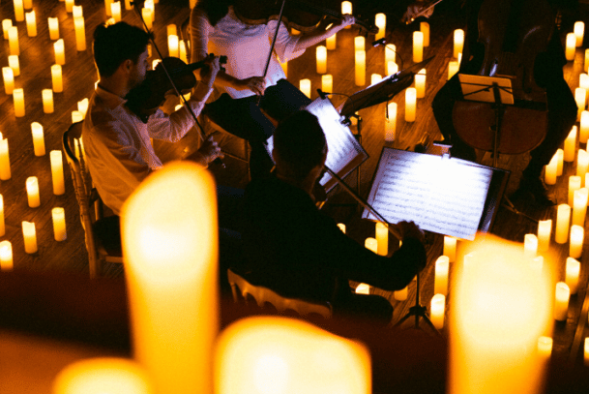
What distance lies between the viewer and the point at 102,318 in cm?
129

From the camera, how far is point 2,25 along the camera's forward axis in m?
5.64

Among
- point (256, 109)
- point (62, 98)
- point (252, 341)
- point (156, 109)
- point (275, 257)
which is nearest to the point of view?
point (252, 341)

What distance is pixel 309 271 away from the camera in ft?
9.33

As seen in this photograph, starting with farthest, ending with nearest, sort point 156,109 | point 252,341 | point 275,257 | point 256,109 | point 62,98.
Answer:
point 62,98 → point 256,109 → point 156,109 → point 275,257 → point 252,341

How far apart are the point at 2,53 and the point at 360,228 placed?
2.58m

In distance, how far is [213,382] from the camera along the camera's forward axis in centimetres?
116

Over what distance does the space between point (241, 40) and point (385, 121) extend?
0.97 m

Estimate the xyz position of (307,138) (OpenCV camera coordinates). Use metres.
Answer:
(0.04, -0.17, 2.82)

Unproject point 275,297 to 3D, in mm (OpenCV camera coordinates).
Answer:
(-56, 291, 2811)

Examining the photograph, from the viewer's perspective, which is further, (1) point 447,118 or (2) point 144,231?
(1) point 447,118

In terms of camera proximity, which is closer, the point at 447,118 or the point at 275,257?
the point at 275,257

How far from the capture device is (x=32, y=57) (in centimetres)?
545

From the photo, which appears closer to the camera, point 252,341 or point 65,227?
point 252,341

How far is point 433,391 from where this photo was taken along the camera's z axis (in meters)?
1.19

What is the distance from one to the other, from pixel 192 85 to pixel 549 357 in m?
2.77

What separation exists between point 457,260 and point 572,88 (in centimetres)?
166

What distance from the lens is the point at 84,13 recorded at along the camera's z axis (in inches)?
232

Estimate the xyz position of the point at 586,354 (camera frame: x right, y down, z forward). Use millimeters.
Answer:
(1096, 591, 3700)

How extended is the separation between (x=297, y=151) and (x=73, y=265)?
1.53 meters

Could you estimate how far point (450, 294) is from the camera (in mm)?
3814

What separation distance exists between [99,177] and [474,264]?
99.4 inches

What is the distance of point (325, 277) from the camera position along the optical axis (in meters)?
2.87
